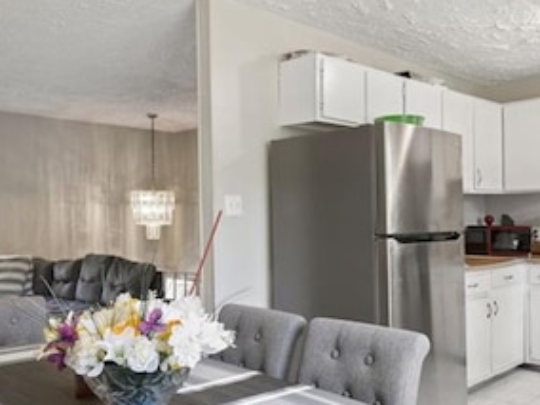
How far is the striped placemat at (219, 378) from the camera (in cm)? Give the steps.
Edges: (178, 390), (259, 372)
Real size ≈ 25.6 cm
Size in the image = √((259 − 178)² + (390 − 372)²) = 83 px
Focal length ≈ 580 px
Distance from the camera = focal length × real size ÷ size in the image = 580 × 25.6 ÷ 83 = 178.9 cm
